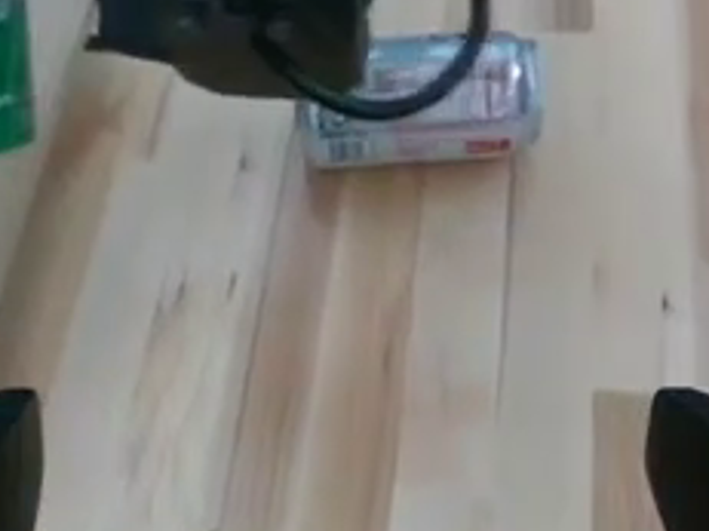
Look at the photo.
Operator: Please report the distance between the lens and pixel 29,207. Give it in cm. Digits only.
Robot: 54.8
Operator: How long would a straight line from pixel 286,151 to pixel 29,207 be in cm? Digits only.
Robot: 14.9
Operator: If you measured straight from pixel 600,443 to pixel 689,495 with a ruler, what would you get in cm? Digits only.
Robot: 37.9
